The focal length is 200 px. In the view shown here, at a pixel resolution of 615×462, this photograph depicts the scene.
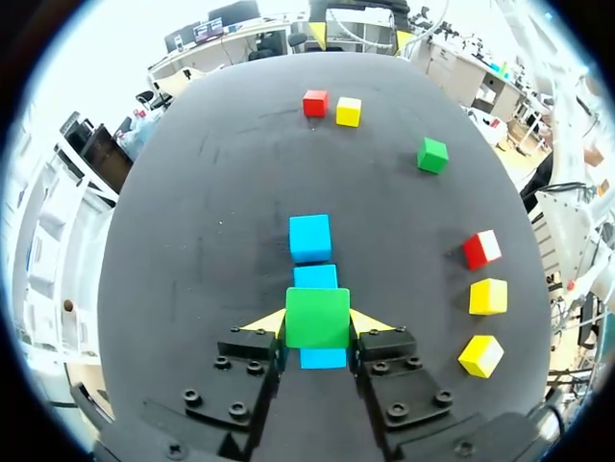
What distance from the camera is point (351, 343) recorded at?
0.09m

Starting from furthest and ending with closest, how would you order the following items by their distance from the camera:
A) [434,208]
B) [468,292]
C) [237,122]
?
[237,122] → [434,208] → [468,292]

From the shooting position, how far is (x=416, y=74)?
1.178 feet

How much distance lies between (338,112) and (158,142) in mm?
338

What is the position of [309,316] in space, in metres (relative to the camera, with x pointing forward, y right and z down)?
(0.093, -0.003, 0.039)

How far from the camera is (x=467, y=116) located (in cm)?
28.3

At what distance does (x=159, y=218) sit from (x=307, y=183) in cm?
19.1

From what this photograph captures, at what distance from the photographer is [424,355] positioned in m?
0.14

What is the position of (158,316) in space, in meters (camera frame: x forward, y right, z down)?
(0.152, -0.168, 0.085)

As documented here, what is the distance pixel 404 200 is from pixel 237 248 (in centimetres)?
17.5

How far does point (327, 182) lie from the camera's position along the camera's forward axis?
20.9cm

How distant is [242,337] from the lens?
0.233 feet

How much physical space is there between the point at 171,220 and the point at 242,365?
8.29 inches

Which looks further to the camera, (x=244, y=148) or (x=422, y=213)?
(x=244, y=148)

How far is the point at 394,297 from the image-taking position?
16.0cm

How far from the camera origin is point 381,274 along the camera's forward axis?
0.554 ft

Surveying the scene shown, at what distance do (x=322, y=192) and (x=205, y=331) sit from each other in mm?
179

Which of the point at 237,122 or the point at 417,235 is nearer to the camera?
the point at 417,235

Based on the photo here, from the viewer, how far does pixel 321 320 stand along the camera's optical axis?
9.1 centimetres

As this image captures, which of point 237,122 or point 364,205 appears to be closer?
point 364,205

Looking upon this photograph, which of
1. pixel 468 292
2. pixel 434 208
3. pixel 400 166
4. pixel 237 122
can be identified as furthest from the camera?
pixel 237 122

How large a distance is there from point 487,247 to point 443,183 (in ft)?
0.33

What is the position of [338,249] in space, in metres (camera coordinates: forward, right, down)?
(0.179, 0.019, 0.013)
